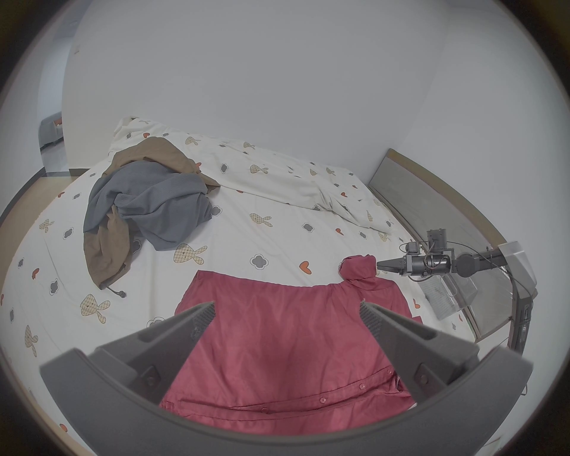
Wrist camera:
How far does the camera sit from pixel [343, 237]? Answer: 59 centimeters
How far does the camera sit from pixel [392, 209]? Answer: 107 centimeters
How far does the camera sit from pixel [404, 137]? Answer: 105 centimeters
How far does the camera sit from pixel [183, 221]? Answer: 33 centimeters
How far does the camera sit from pixel [212, 166]? Answer: 64 centimeters
How far does the camera sit from pixel [314, 293]? Answer: 35 centimeters
Measure how far pixel [314, 293] and pixel [343, 237] are from each other. Answer: 31 centimeters
